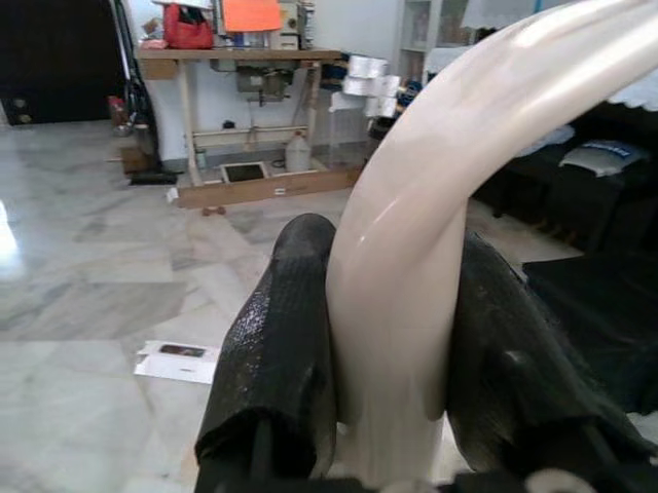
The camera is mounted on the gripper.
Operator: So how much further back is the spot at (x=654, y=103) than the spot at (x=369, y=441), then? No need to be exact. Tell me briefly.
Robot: Something like 1130mm.
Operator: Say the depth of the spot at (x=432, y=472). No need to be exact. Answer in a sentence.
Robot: I'd estimate 80mm.
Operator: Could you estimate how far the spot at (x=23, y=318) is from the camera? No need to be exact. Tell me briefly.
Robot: Estimated at 1263mm.
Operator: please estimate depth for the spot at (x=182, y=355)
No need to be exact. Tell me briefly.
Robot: Estimated at 1136mm.
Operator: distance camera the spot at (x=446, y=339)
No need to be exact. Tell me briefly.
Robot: 63mm from the camera.
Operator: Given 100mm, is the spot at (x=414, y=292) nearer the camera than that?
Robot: Yes.
